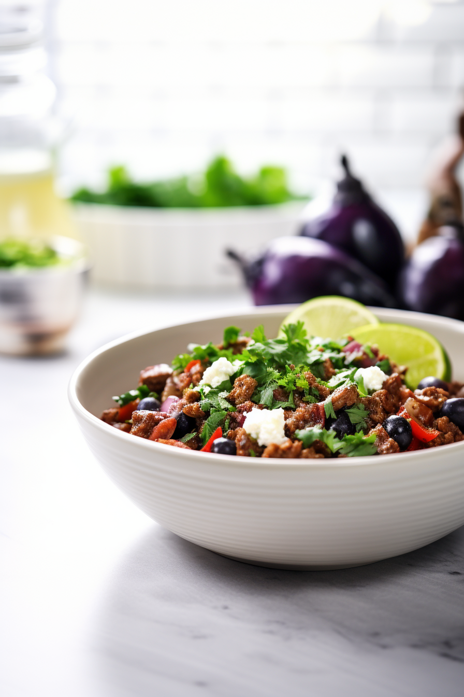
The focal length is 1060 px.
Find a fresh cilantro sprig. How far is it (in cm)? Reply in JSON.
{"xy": [338, 443], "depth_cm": 49.7}
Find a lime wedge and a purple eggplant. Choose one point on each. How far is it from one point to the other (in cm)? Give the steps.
Lime wedge: pixel (408, 350), depth ≈ 61.3 cm
Purple eggplant: pixel (309, 275), depth ≈ 72.0 cm
Offset across the image ≈ 7.1 cm
Depth offset = 72.0 − 61.3 = 10.7 cm
Straight-line distance = √(offset across the image² + depth offset²) = √(7.1² + 10.7²) = 12.8 cm
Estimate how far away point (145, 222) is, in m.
0.90
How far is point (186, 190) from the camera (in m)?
1.00
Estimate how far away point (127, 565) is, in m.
0.52
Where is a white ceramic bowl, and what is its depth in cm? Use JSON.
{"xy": [175, 233], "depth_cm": 89.6}
